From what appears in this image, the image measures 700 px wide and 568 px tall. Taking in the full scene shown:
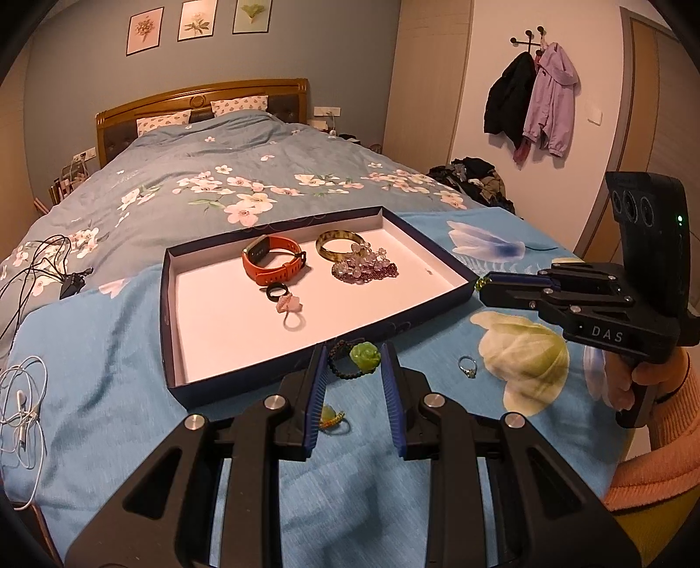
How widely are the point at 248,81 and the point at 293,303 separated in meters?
2.189

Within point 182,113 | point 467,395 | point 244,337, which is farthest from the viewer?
point 182,113

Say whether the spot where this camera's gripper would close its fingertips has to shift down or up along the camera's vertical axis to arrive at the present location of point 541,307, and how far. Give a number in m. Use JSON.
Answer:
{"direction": "up", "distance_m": 0.019}

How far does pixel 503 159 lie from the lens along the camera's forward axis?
1.467 meters

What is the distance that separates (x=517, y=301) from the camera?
15.4cm

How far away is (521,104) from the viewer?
1.082 metres

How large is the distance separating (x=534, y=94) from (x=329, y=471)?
1793 mm

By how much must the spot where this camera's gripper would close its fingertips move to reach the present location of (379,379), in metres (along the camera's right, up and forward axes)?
(0.021, -0.040, 0.067)

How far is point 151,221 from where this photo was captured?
0.436 meters

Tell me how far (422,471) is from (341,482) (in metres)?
0.054

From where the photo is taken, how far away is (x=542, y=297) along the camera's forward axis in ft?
0.458

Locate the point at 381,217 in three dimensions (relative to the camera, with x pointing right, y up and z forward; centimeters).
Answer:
(4.2, 9.4, 38.8)

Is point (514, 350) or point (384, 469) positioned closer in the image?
point (384, 469)

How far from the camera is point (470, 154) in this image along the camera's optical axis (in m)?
1.689

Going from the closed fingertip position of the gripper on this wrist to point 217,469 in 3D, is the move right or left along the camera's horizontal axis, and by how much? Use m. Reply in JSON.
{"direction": "left", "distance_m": 0.042}

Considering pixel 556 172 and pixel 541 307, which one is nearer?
pixel 541 307

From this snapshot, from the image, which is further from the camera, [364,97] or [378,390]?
[364,97]

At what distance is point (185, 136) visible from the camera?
1279 millimetres

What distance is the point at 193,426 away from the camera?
62 mm

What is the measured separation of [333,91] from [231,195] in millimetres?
2070

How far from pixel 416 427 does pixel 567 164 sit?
1736mm

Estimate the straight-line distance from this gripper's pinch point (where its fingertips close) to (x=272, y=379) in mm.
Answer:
84

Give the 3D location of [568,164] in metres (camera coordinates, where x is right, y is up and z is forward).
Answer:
(1.240, 0.681, 1.069)

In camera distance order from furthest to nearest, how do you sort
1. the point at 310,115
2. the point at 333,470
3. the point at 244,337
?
the point at 310,115 → the point at 244,337 → the point at 333,470

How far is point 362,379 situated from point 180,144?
157.9cm

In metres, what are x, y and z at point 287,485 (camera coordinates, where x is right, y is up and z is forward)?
(-0.040, -0.124, 0.126)

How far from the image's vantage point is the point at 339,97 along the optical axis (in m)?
2.033
